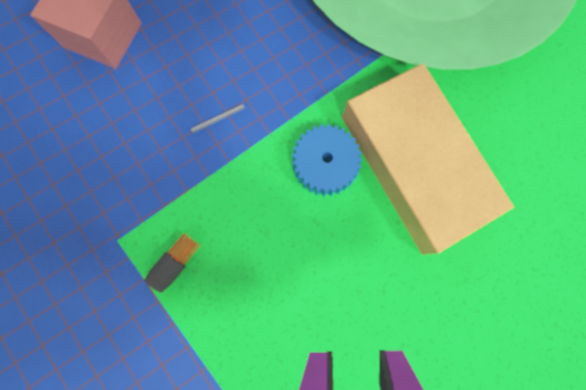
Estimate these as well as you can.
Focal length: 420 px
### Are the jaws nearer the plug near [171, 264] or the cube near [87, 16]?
the plug

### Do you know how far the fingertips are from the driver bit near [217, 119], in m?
about 0.18 m

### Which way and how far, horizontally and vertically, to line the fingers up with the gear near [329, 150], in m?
left by 0.01 m and up by 0.07 m

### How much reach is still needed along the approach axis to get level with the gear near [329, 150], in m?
about 0.12 m

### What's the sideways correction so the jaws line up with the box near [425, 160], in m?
right by 0.05 m

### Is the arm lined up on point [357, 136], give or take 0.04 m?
no

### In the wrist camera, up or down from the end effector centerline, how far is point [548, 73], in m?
up by 0.12 m

